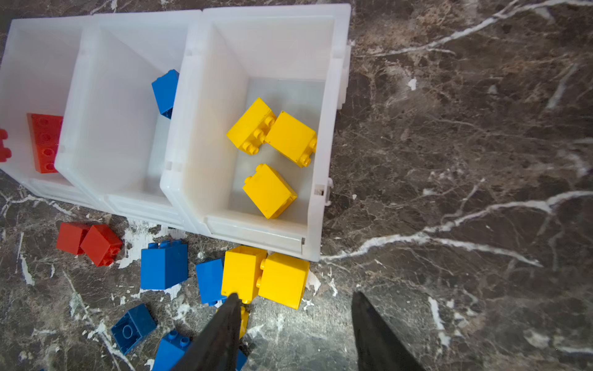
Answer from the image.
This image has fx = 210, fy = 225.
Prompt: The blue lego at [136, 325]: which way does the yellow lego at [266, 188] have to move to get there, right or left?
Response: Left.

Prompt: In image coordinates, is the yellow brick at [291, 137] located right or left of the blue lego at [136, 325]?
Response: Right.

Prompt: To place the blue lego at [136, 325] at the yellow lego at [266, 188], would a person move it down or up in the picture?
Response: Up.

